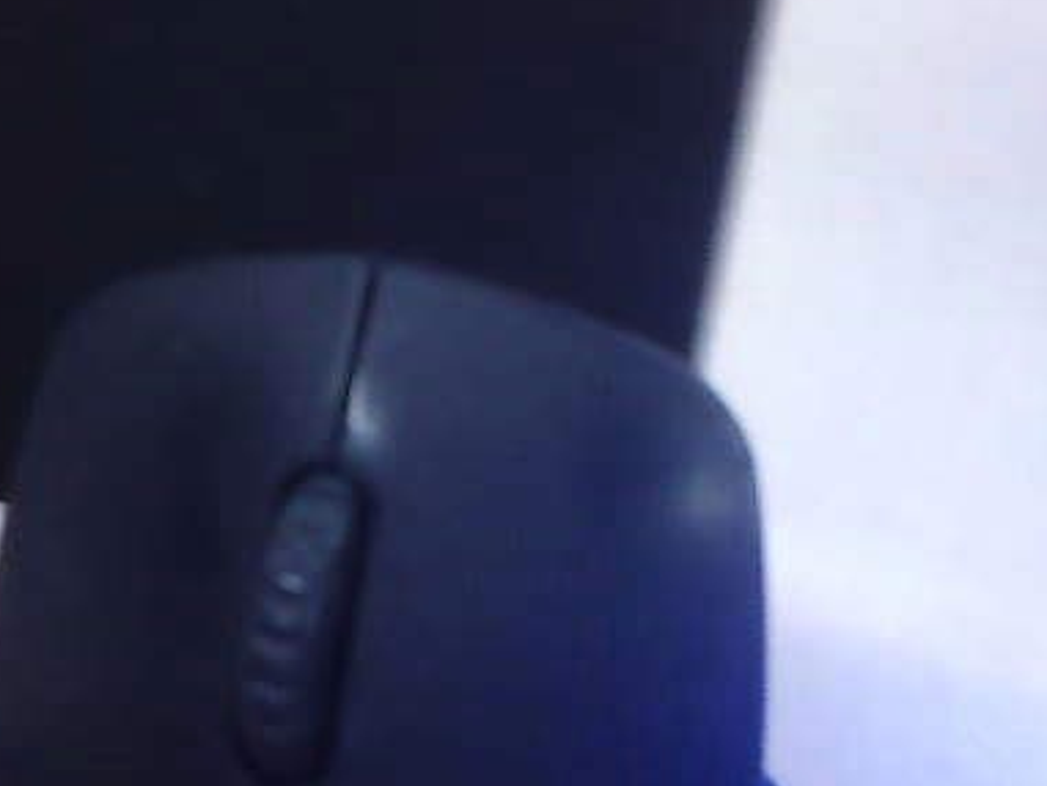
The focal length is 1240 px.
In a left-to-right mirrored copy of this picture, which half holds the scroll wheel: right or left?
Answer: Right.
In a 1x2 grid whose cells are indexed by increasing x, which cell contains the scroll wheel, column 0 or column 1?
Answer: Column 0.
